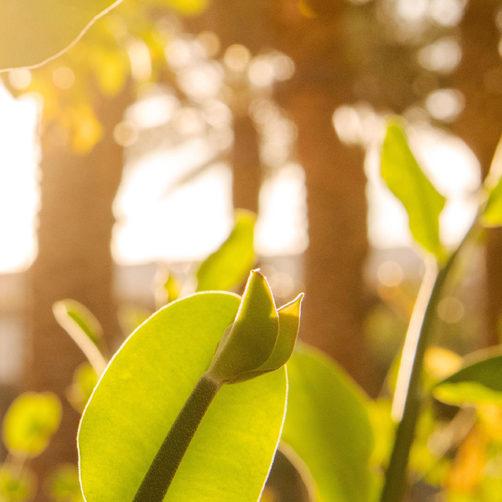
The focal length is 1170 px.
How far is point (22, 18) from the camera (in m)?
0.213
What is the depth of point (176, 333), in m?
0.244
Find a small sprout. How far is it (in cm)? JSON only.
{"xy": [256, 335], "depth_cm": 19.9}
